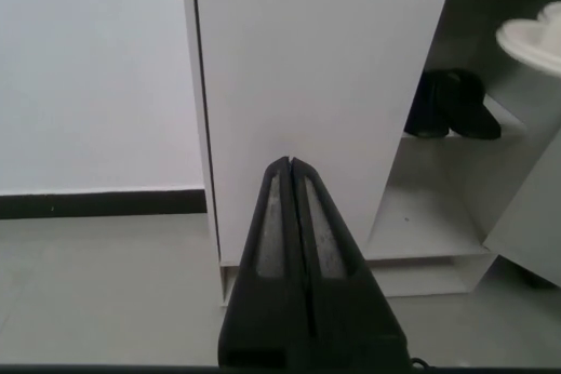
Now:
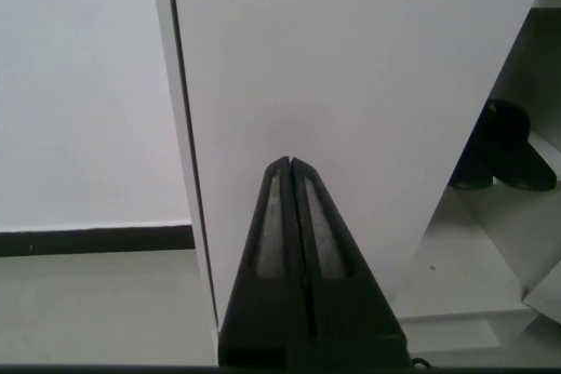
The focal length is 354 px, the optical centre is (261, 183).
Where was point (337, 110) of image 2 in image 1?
[316, 57]
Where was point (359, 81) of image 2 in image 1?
[331, 34]
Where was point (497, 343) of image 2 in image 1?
[464, 287]
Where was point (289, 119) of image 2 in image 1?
[280, 63]
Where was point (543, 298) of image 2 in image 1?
[499, 242]
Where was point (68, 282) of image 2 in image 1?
[87, 240]
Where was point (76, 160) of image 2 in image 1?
[98, 127]
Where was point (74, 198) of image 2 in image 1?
[94, 163]
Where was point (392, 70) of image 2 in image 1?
[355, 25]
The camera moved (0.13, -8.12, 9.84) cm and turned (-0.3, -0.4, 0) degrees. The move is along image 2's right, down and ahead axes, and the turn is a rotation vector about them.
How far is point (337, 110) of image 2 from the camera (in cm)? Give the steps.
Same point in image 1: (316, 57)
Lens distortion: small
With the camera's turn undone = (316, 57) rotated by (0.3, 0.4, 0) degrees = (319, 55)
Parallax in y = 55 - 110 = -55 px
Pixels from centre = 55 - 183 = -128 px
Depth = (focal length · move down - pixels from centre · move ahead) / parallax = (354 · (-8.12) - (-128) · 9.84) / (-55) = (-2874.48 - (-1259.52)) / (-55) = -1614.96 / (-55) = 29.4 cm
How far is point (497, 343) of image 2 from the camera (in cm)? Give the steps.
Same point in image 1: (464, 287)
Lens distortion: small
With the camera's turn undone = (464, 287) rotated by (0.3, 0.4, 0) degrees = (467, 285)
Parallax in y = 285 - 343 = -58 px
Pixels from centre = 285 - 183 = 102 px
Depth = (focal length · move down - pixels from centre · move ahead) / parallax = (354 · (-8.12) - 102 · 9.84) / (-58) = (-2874.48 - 1003.68) / (-58) = -3878.16 / (-58) = 66.9 cm
